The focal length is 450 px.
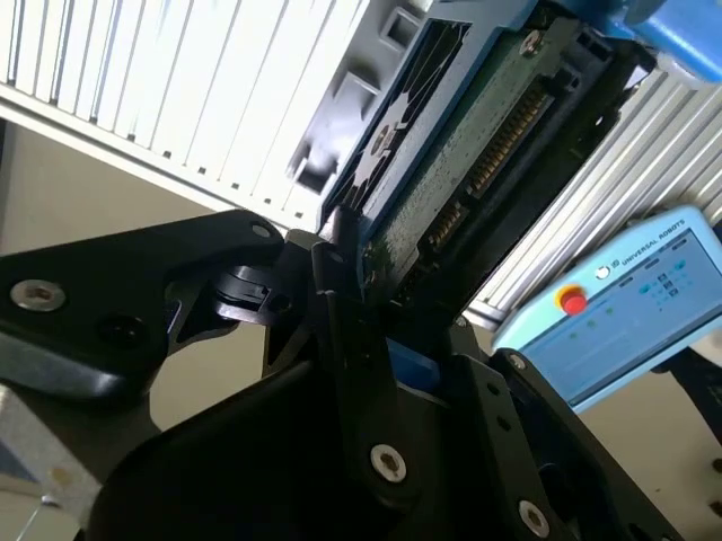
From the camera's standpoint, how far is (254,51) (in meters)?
0.443

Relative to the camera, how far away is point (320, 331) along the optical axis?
0.087 metres

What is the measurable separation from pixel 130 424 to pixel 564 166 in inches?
3.63

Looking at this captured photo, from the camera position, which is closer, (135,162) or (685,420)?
(135,162)

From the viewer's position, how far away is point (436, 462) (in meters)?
0.079

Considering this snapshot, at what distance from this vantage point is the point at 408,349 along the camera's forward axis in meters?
0.107

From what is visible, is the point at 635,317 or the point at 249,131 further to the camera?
the point at 635,317

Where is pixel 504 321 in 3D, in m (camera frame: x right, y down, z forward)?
(0.192, 0.064, 0.595)

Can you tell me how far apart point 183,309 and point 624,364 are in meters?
0.686

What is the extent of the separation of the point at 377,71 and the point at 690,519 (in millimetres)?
3024

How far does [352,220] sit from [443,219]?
0.044 metres

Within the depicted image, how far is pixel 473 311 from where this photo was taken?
614mm

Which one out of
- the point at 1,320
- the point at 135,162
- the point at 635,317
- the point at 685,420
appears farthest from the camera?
the point at 685,420

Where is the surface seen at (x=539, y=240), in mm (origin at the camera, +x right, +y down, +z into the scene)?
(225, -43, 561)

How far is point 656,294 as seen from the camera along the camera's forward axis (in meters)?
0.571

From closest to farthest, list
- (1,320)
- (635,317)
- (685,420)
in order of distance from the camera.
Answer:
1. (1,320)
2. (635,317)
3. (685,420)

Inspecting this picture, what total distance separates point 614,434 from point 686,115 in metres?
1.939

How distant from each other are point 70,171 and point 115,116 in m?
1.067

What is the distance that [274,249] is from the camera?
10.4cm

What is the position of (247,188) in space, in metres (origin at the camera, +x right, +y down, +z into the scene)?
(-0.133, -0.100, 0.519)

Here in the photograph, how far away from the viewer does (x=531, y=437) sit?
103 mm

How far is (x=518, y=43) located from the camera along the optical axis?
0.097 metres

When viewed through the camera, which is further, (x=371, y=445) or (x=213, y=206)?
(x=213, y=206)
